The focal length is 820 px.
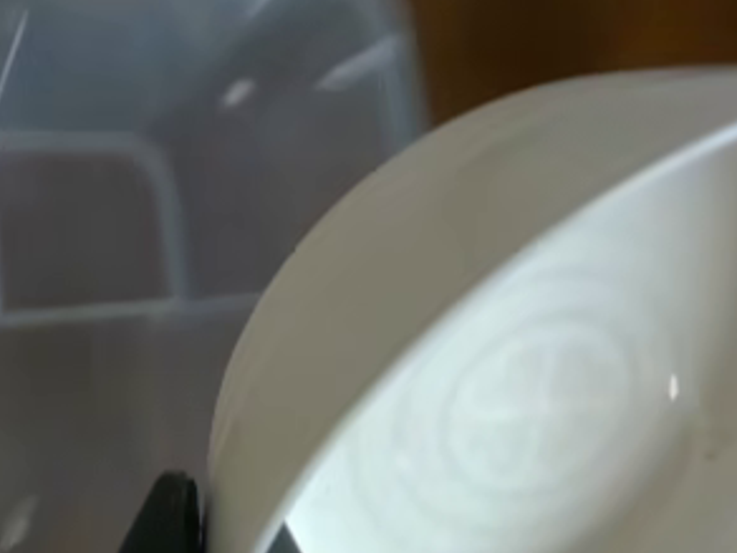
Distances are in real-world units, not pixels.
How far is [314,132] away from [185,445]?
5.27 inches

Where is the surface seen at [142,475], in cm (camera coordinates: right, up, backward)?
(-8.3, -7.3, -29.6)

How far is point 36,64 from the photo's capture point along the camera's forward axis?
23.6 cm

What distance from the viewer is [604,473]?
0.486 ft

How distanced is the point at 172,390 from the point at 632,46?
0.369m

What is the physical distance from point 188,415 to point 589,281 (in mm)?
212

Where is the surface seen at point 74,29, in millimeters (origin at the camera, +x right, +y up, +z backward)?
(-83, 70, -219)

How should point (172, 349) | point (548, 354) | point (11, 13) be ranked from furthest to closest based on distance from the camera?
1. point (172, 349)
2. point (11, 13)
3. point (548, 354)

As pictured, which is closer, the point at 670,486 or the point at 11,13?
the point at 670,486

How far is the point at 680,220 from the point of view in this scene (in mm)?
133

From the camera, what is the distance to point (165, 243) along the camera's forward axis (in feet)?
1.031

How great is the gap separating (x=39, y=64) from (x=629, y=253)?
0.184 metres

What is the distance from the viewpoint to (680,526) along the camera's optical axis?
15.3cm

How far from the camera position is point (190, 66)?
0.262 metres

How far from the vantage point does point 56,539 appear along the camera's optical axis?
273 millimetres

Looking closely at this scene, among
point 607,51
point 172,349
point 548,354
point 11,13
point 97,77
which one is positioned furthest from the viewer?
point 607,51

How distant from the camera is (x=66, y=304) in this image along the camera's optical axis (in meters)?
0.288

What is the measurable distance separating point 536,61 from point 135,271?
27.3 centimetres

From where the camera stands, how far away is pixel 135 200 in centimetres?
31.1

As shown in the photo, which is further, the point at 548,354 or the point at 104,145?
the point at 104,145

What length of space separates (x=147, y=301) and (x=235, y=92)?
9.1 cm

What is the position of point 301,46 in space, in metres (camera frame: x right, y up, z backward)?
(-0.020, 0.069, -0.243)
